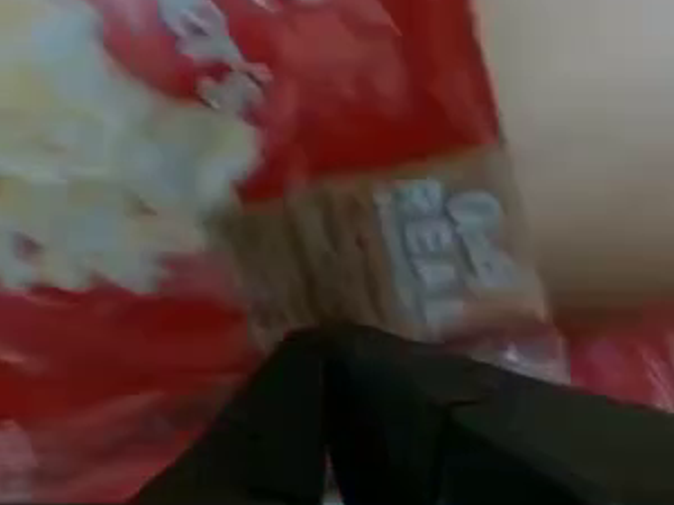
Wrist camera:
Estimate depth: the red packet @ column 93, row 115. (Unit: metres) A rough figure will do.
0.10 meters
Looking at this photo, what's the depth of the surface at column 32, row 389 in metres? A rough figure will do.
0.10 meters
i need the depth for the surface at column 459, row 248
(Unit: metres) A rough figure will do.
0.10 meters
